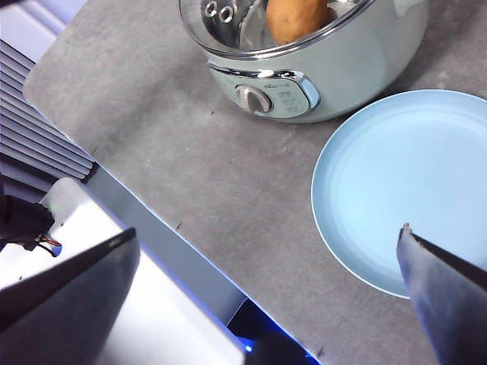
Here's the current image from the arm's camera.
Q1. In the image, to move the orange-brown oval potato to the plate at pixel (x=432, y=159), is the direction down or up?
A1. down

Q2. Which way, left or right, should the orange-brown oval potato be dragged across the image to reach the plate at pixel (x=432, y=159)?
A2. right

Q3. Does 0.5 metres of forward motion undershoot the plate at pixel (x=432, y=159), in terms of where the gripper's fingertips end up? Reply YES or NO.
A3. NO

